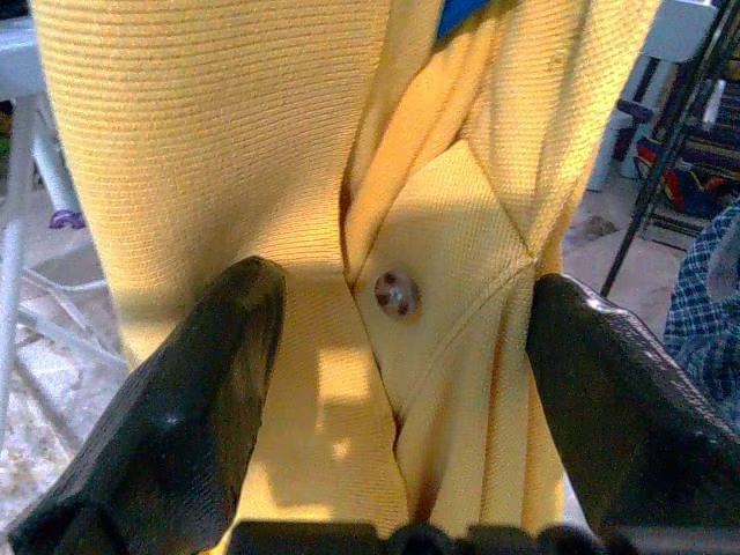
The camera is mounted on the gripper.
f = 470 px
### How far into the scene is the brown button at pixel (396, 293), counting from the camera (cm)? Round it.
11 cm

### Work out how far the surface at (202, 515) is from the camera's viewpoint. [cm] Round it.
7 cm

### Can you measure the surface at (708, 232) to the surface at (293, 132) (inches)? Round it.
26 in

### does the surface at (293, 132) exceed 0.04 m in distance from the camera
yes

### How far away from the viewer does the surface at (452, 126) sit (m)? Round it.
0.10 m

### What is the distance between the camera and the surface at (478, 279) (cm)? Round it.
9 cm

